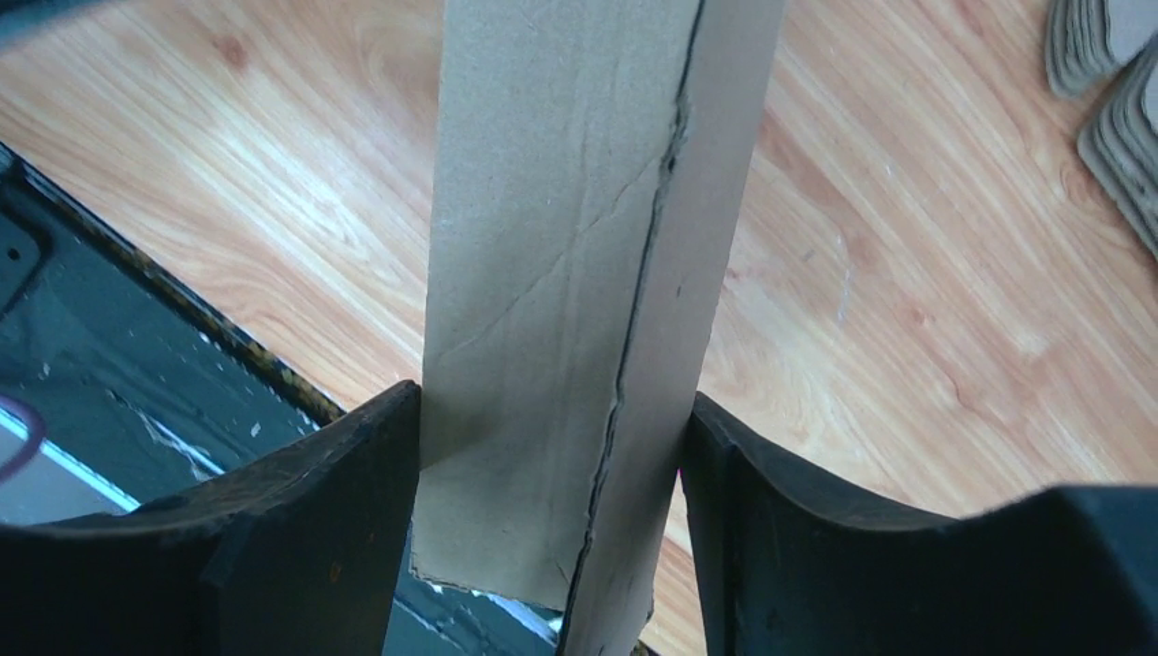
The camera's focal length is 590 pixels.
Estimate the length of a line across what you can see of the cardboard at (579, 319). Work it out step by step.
Actual size ~ 6.4 cm
Edge pixels: (427, 310), (709, 328)
Apparent size = sqrt((709 - 427)**2 + (328 - 310)**2) = 283 px
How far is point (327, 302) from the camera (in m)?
0.315
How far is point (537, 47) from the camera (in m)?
0.109
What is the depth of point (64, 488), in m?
0.350
